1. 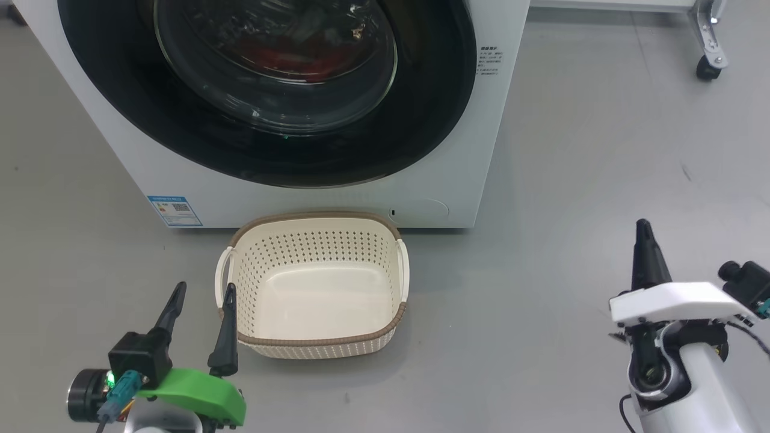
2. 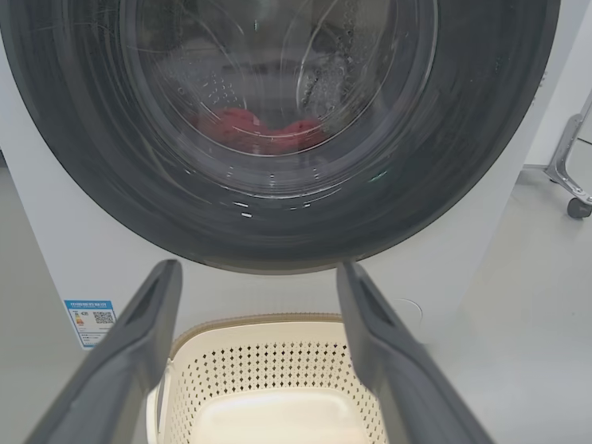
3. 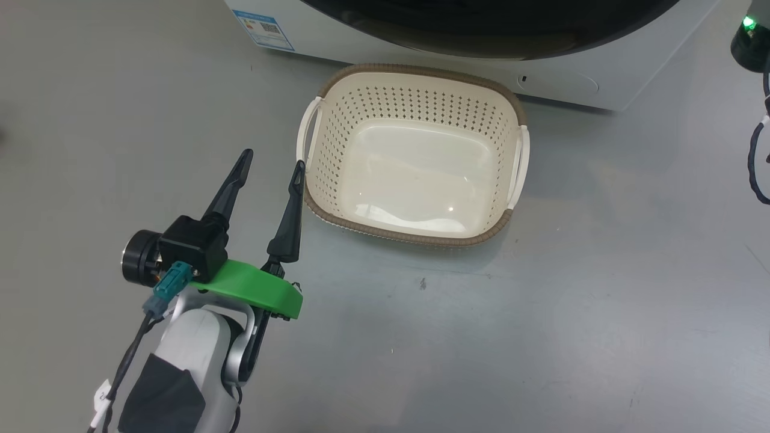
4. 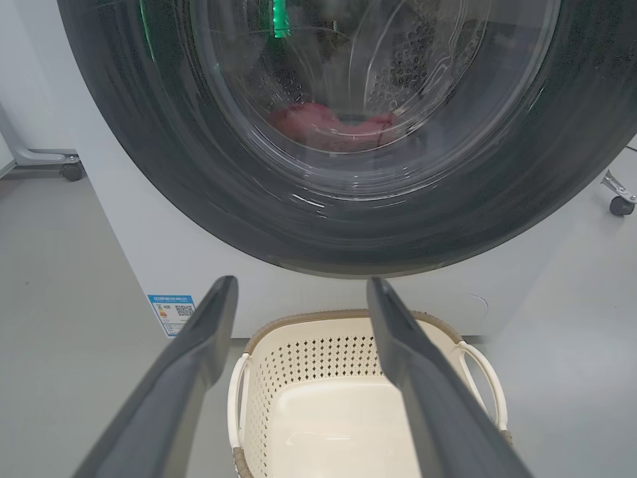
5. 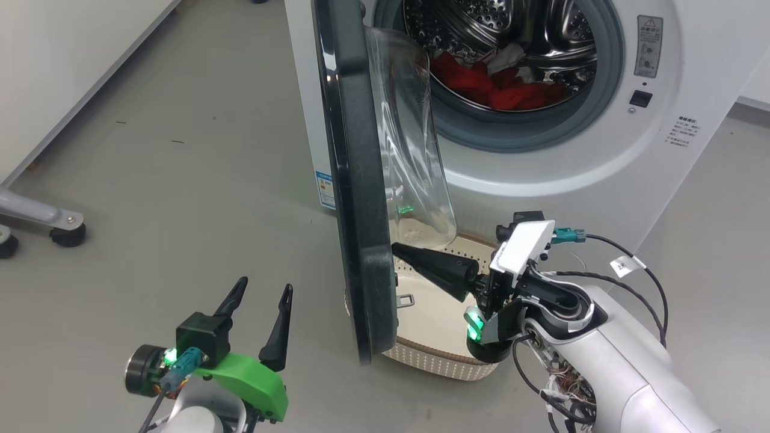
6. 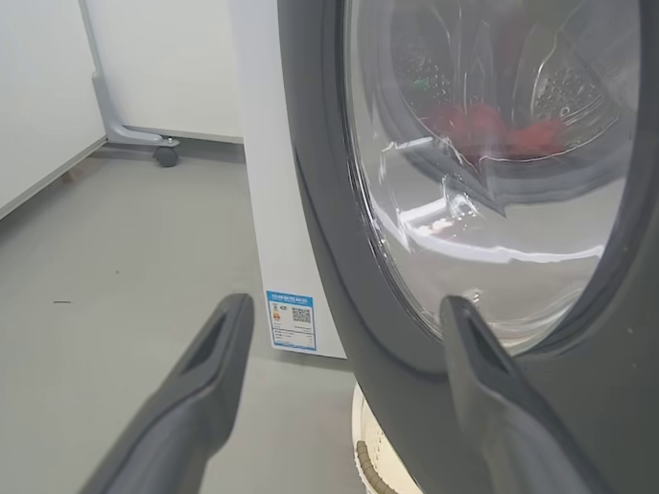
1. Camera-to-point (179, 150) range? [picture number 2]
41.6 cm.
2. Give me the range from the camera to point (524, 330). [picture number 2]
72.9 cm.
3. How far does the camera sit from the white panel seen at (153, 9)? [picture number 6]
108.3 cm.
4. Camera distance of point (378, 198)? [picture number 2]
42.9 cm.
